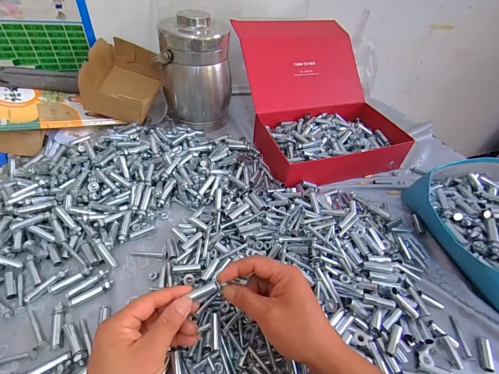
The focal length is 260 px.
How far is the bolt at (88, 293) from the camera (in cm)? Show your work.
Opposite edges: (69, 306), (113, 281)
Real span: about 6.9 cm
Span in the image = sqrt((113 - 69)^2 + (306 - 281)^2) = 51 px
Depth = focal length * real span / span in the image = 260 * 6.9 / 51 = 35.2 cm
